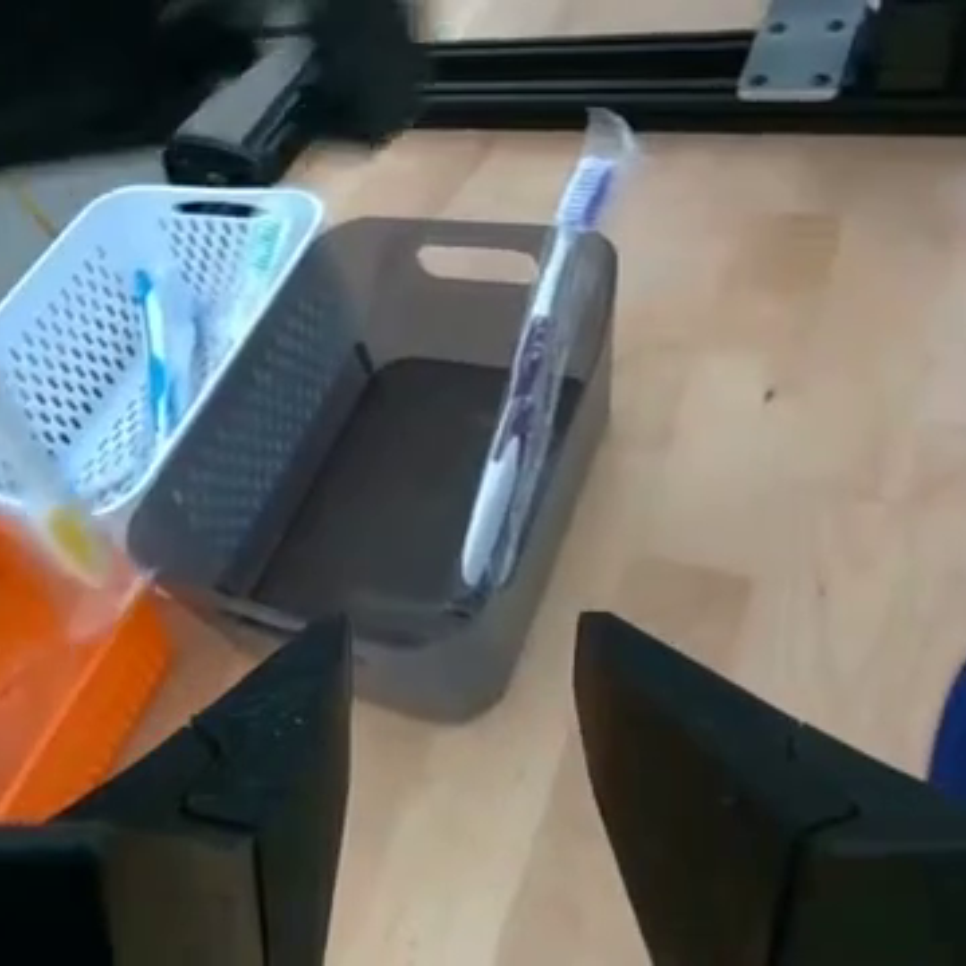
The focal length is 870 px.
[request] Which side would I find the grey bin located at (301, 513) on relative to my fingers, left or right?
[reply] left
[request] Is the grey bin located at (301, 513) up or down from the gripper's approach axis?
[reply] down
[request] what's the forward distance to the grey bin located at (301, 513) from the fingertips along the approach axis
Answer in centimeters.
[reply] 27.9 centimeters
